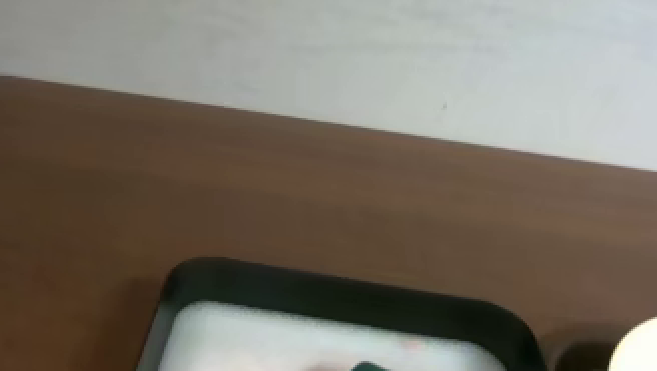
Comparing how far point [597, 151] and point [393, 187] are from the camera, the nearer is point [393, 187].
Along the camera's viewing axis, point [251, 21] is 56 cm out.
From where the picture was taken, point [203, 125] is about 55 cm away.
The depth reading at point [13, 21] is 56 cm.
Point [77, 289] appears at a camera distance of 35 cm.
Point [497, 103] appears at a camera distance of 59 cm.
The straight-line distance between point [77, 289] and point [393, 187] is 25 cm.
